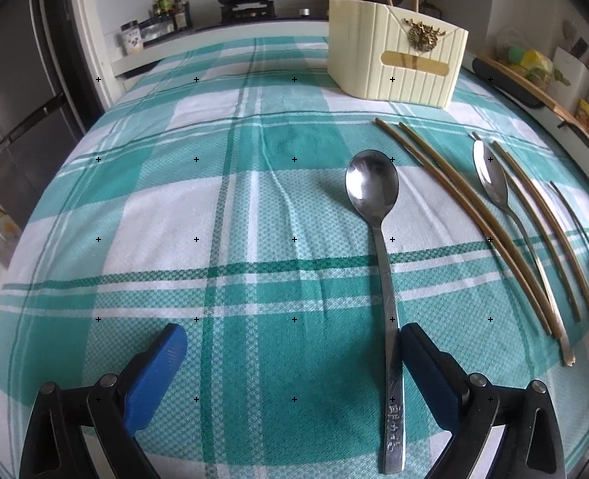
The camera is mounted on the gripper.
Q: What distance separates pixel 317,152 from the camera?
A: 7.5 inches
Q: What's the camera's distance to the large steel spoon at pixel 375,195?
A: 5.8 inches
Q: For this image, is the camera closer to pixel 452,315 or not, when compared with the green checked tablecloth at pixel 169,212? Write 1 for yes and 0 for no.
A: 1
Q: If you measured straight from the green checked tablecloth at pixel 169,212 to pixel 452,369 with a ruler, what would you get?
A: 7.0 inches
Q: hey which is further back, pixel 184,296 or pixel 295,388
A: pixel 184,296
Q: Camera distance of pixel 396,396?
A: 3.5 inches
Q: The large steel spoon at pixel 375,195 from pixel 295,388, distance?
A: 4.6 inches
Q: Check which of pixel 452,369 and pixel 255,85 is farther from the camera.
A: pixel 255,85
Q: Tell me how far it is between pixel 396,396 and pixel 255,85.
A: 13.8 inches
